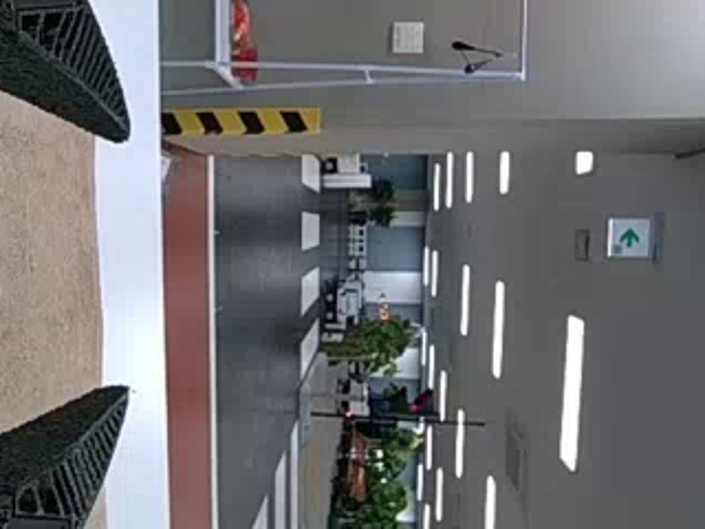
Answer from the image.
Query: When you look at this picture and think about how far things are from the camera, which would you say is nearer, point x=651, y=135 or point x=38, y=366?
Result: That's point x=38, y=366.
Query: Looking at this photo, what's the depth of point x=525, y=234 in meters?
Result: About 5.50 m from the camera.
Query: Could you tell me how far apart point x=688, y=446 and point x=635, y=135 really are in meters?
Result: Around 1.67 m, point to point.
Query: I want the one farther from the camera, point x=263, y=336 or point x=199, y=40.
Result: Point x=263, y=336 is further.
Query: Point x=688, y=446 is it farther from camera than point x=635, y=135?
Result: yes
